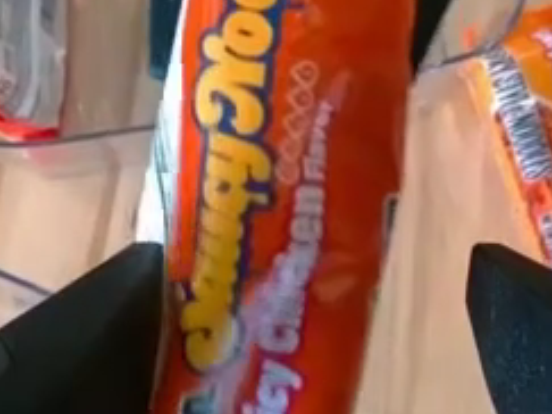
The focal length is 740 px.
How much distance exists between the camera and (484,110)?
0.34 meters

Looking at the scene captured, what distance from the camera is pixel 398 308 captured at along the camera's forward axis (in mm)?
353

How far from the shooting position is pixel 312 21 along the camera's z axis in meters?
0.09

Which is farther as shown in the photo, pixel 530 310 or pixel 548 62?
pixel 548 62

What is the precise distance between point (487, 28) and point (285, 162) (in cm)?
31.4

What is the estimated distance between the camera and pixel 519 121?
32.5 centimetres

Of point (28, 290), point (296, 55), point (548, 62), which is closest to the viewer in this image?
point (296, 55)

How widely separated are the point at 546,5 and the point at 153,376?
0.33 meters

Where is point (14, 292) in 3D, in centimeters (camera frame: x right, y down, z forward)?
(-13.1, 4.2, 36.9)

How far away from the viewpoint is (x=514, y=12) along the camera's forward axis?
370 mm

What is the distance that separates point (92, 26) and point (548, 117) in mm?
237

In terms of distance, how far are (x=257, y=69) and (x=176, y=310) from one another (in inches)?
1.25

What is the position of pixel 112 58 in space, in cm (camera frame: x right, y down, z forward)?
(-8.7, -8.0, 38.6)

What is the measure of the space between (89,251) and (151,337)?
0.28 m

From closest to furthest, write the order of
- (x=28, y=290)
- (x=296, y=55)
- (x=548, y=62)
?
(x=296, y=55)
(x=548, y=62)
(x=28, y=290)

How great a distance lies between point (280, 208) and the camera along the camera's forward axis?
0.294ft

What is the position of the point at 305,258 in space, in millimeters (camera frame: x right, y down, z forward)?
(4, 6, 91)

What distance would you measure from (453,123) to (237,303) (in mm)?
292

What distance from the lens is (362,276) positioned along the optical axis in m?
0.09

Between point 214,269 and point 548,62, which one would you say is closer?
point 214,269

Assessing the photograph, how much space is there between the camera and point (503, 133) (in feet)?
1.08

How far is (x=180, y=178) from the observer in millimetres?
90
